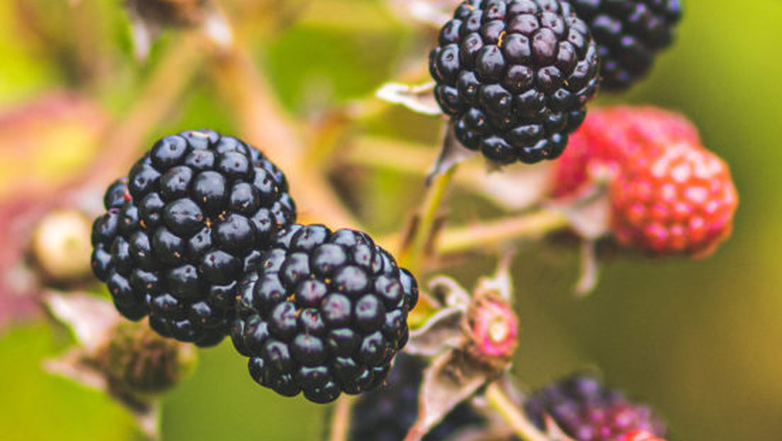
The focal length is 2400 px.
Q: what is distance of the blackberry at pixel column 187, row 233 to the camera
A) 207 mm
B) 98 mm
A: A
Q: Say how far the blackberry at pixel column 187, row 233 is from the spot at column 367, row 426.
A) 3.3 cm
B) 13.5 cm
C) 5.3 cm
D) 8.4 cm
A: A
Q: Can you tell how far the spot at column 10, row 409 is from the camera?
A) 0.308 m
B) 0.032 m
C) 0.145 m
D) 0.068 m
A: A
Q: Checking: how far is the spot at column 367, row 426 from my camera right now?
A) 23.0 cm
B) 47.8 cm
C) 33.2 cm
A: A
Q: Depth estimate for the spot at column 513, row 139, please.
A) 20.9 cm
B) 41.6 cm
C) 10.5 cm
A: A
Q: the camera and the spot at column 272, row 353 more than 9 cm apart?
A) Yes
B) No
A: A
